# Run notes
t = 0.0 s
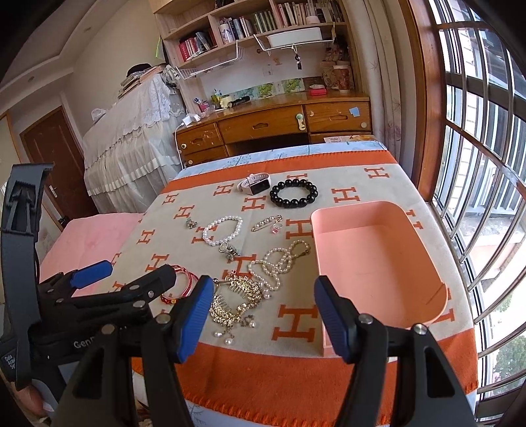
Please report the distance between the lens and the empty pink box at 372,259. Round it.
0.23 meters.
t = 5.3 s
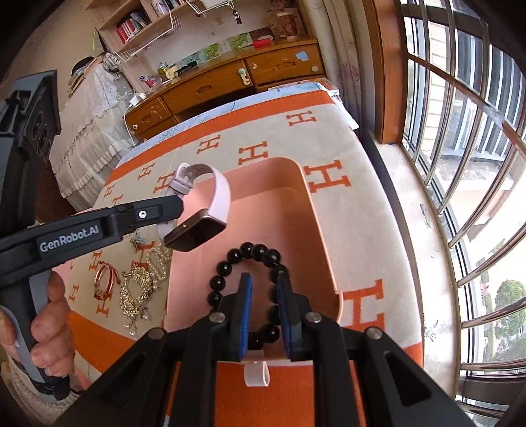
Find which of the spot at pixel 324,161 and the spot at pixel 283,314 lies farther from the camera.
Looks like the spot at pixel 324,161.
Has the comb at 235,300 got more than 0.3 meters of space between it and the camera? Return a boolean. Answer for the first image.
false
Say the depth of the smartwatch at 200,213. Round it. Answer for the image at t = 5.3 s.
The depth is 0.12 meters.
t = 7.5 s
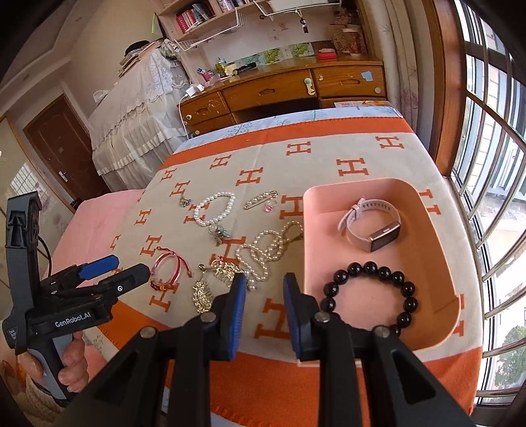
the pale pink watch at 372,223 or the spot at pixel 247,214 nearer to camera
Looks like the pale pink watch at 372,223.
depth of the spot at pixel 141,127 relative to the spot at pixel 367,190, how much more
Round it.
Depth difference is 0.91 meters.
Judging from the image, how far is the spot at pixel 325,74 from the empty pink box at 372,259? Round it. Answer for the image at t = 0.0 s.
About 1.32 meters apart.
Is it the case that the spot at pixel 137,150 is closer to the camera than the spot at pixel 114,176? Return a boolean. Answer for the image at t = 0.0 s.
true
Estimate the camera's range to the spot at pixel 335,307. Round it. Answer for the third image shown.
Around 0.17 meters.
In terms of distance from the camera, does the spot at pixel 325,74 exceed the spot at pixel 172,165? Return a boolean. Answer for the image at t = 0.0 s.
false
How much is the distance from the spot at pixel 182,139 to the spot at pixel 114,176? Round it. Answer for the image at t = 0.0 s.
I'd say 0.83 meters.
